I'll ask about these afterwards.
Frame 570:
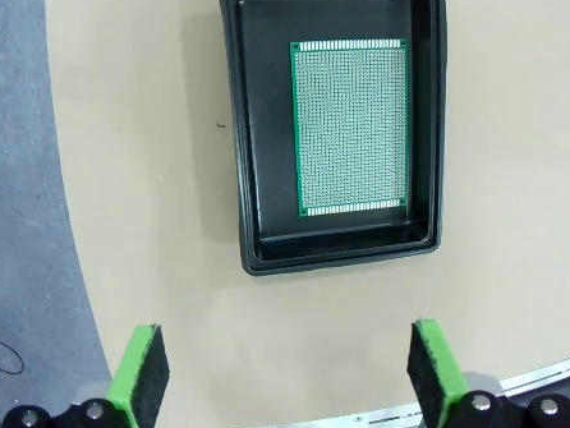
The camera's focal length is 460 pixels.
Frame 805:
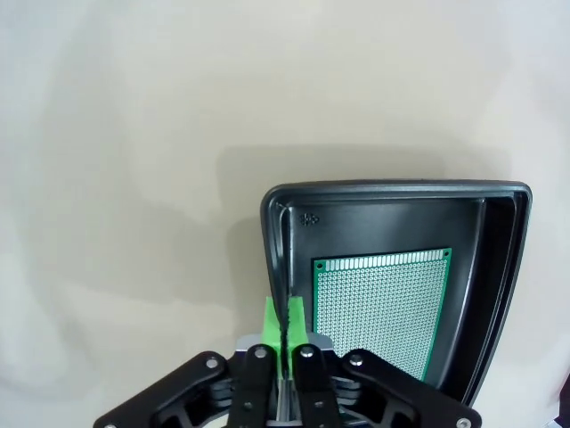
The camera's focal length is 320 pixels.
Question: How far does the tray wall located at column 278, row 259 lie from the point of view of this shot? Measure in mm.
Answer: 120 millimetres

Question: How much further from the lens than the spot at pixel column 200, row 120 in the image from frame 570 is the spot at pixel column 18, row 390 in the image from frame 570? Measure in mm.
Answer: 1075 millimetres

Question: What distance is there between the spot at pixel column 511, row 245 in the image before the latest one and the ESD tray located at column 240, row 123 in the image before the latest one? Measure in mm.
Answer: 254 millimetres

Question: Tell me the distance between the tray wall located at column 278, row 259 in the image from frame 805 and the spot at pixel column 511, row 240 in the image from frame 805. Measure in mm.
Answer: 126 millimetres

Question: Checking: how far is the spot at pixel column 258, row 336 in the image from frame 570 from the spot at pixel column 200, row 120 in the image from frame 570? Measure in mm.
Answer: 174 millimetres

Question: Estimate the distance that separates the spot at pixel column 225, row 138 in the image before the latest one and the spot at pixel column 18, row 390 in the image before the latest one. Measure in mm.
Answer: 1559 millimetres

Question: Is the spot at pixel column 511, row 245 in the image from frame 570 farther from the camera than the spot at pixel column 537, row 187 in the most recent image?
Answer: yes

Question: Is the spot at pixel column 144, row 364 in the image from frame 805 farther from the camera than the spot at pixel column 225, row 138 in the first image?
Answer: no

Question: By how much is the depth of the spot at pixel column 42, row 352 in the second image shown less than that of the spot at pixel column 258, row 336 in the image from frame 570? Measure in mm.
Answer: 191 millimetres

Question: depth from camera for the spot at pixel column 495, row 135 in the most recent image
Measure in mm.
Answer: 152 millimetres

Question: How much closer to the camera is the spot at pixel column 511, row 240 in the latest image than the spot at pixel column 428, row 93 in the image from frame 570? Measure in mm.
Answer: 136 millimetres

